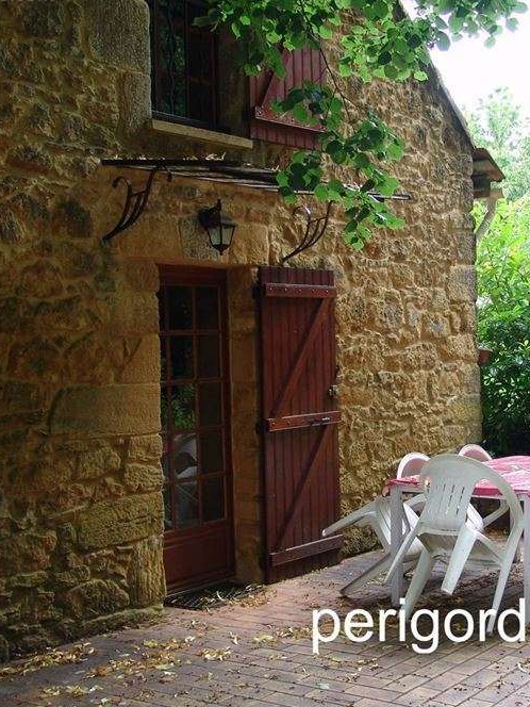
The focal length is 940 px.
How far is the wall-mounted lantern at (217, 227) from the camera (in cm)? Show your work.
Edges: (205, 207), (228, 249)
Physical size: about 28.3 cm
Apparent size = sqrt((228 - 205)^2 + (249 - 207)^2) = 48 px
Distance = focal length * physical size / apparent size = 940 * 28.3 / 48 = 554.2 cm
